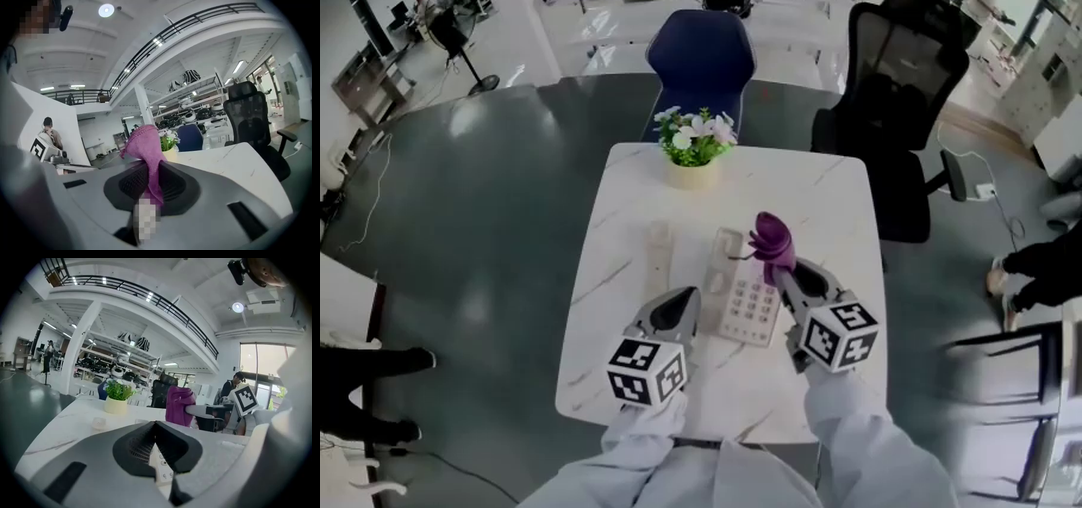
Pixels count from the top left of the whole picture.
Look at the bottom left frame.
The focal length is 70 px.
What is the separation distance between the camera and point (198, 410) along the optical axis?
169mm

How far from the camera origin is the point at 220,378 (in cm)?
290.3

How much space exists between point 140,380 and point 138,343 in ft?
3.032

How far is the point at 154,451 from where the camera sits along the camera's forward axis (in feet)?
0.523

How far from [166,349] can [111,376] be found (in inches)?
106.30

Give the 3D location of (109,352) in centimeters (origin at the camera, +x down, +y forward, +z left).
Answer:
(-254.1, 519.4, 366.6)

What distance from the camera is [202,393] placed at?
3.348 m

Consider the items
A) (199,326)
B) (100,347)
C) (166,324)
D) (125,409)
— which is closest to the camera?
(125,409)

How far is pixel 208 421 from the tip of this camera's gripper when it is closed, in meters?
0.146

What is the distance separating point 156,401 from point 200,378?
3815 millimetres

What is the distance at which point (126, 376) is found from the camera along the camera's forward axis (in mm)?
1786

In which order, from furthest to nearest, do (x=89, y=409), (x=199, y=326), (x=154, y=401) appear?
(x=199, y=326), (x=154, y=401), (x=89, y=409)

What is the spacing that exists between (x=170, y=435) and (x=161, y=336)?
292.0cm

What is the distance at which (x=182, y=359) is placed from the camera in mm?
3694

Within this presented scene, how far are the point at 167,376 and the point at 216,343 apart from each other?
4380 millimetres

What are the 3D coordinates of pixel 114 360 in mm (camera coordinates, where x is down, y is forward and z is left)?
(-511, 1456, 878)

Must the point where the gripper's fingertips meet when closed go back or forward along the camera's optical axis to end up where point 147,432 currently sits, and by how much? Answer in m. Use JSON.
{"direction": "back", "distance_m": 0.032}

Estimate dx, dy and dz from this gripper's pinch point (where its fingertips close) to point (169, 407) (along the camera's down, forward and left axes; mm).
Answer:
(17, 102, -38)

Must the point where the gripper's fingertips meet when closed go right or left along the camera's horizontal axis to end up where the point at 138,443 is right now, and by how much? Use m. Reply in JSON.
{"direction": "left", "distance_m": 0.024}

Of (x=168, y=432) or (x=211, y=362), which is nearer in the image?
(x=168, y=432)

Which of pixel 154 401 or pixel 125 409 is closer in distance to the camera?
pixel 125 409

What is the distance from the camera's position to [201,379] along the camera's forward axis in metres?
3.772

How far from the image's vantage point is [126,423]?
30.9cm

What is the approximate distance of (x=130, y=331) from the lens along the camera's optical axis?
255.7 cm

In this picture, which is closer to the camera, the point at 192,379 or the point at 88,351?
the point at 88,351

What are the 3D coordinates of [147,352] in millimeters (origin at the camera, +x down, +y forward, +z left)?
(-762, 1743, 176)

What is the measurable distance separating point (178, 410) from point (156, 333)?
2758 millimetres
